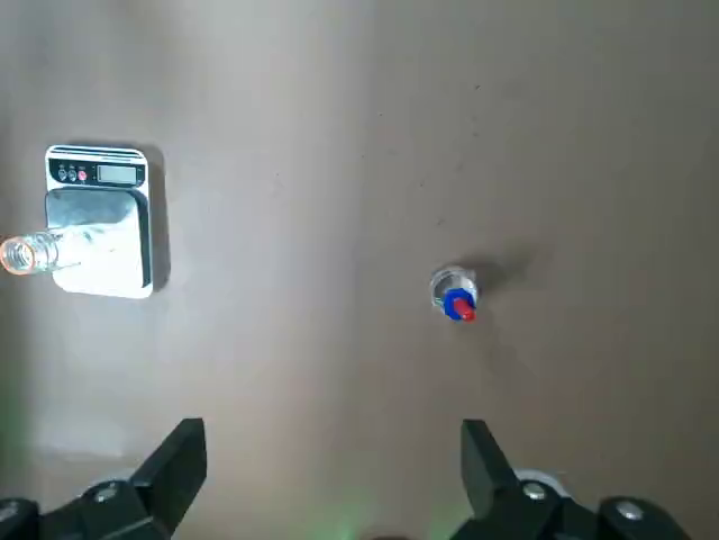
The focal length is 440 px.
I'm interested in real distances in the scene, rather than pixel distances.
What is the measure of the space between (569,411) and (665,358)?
14.3 centimetres

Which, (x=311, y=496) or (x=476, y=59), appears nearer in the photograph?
(x=476, y=59)

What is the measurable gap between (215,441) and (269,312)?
0.23 metres

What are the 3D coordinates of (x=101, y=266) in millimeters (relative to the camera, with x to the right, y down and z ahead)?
(-357, -8, 595)

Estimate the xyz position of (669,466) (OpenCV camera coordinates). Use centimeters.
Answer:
(43.2, 27.3, 60.6)

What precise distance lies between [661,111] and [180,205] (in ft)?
2.03

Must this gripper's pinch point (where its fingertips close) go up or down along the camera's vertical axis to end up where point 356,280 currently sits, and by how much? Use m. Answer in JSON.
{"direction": "up", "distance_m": 0.043}

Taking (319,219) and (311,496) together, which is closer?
(319,219)

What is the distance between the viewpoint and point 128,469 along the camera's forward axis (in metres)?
0.70

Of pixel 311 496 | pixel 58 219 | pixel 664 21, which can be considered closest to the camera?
pixel 664 21

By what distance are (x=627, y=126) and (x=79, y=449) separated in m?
0.93

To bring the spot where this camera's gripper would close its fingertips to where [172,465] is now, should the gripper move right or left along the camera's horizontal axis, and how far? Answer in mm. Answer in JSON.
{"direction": "left", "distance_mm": 42}

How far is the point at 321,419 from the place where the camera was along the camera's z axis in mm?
645

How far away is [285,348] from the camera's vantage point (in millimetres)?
626

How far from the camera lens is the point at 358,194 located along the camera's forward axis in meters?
0.57

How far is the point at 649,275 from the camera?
0.55 m

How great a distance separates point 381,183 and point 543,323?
0.933 ft

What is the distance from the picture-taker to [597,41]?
1.648ft

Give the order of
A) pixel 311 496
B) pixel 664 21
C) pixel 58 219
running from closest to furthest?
pixel 664 21
pixel 58 219
pixel 311 496

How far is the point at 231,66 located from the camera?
0.55 m

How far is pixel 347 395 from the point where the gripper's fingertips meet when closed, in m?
0.49

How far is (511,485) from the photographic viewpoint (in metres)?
0.10

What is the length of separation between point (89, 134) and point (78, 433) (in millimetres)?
469

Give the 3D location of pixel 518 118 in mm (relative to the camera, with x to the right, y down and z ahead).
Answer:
(193, -187, 529)

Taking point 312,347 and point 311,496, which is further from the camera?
point 311,496

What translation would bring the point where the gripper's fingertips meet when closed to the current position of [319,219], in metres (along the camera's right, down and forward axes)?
(-0.047, -0.124, 0.426)

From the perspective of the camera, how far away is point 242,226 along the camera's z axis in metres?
0.59
